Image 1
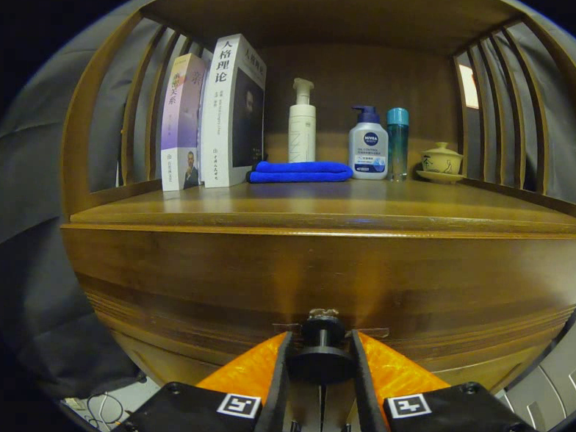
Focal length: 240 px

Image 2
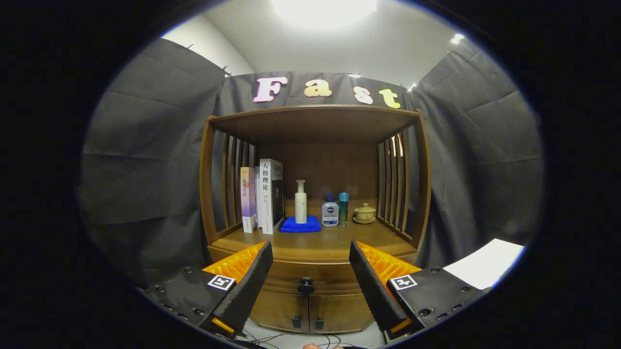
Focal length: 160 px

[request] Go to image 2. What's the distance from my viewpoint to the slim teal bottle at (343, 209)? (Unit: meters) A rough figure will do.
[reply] 0.56 metres
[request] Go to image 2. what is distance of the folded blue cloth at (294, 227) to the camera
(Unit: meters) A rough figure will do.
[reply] 0.49 metres
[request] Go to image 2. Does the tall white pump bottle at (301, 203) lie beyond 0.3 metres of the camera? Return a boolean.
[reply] True
